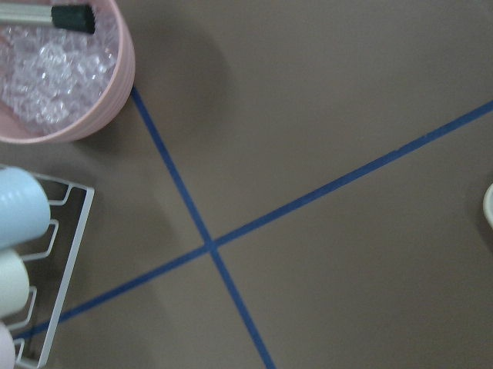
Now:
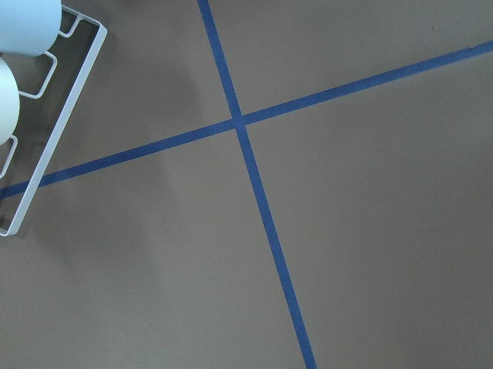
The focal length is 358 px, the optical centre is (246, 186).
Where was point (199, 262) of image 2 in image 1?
out of view
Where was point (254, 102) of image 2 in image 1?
[221, 227]
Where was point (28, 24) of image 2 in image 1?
[27, 225]
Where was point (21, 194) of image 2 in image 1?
[45, 330]
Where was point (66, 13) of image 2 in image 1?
[61, 184]
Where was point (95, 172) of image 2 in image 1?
[101, 306]
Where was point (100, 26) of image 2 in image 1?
[87, 190]
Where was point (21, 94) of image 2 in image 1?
[35, 253]
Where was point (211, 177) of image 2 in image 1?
[195, 297]
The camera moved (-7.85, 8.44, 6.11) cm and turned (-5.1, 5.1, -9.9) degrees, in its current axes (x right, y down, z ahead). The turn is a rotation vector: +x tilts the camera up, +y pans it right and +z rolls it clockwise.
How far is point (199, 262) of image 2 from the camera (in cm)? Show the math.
In image 1: out of view, so can't triangulate
Depth by eye ≈ 35.4 cm
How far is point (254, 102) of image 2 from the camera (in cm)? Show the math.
In image 1: (221, 227)
Lens distortion: small
With the camera's turn undone = (221, 227) rotated by (5.1, -5.1, 9.9) degrees = (185, 188)
Disparity in y = 188 - 102 = 86 px
Pixels from centre = 188 - 186 = 2 px
Depth = (focal length · move down - pixels from centre · move ahead) / disparity = (358 · 8.44 - 2 · 6.11) / 86 = (3021.52 - 12.22) / 86 = 3009.3 / 86 = 35.0 cm
